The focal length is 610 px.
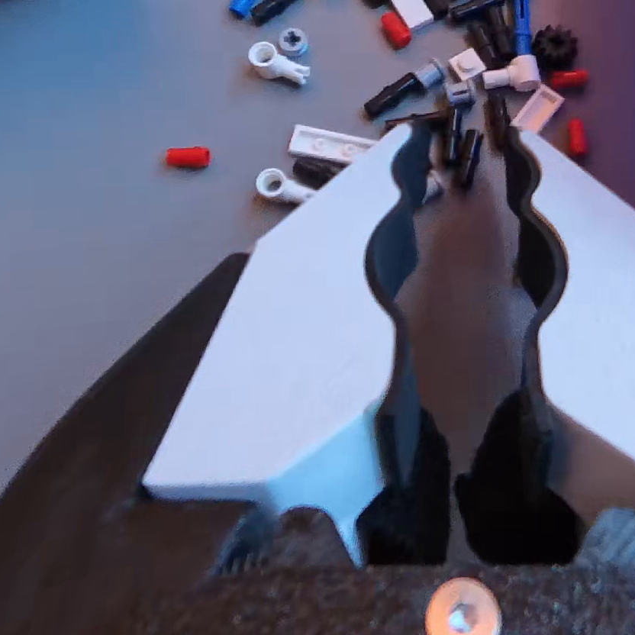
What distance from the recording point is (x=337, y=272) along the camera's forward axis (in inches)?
3.69

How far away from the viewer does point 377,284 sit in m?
0.092

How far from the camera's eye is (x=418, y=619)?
2.16 inches

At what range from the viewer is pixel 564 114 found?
15.6cm

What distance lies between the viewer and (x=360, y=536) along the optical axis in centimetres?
15.6

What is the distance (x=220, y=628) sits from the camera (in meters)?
0.058
